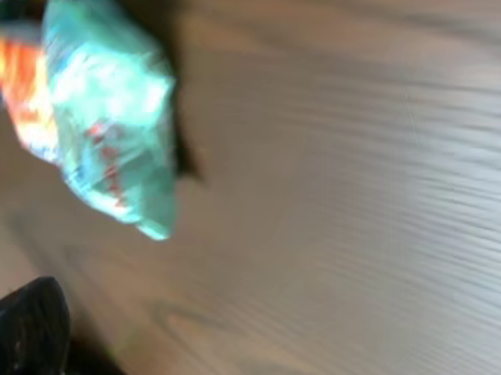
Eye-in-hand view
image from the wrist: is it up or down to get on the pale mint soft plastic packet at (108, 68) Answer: To be aimed dead at the pale mint soft plastic packet at (108, 68), I should move in my camera view up.
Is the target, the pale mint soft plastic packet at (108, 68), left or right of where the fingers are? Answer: Compared with the jaws, the pale mint soft plastic packet at (108, 68) is off to the left.
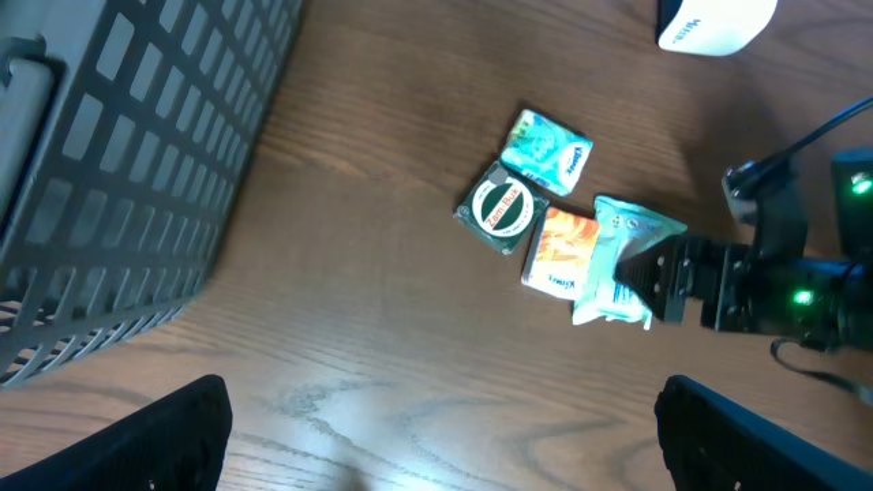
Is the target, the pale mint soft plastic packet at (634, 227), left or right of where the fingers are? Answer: Compared with the jaws, the pale mint soft plastic packet at (634, 227) is off to the right.
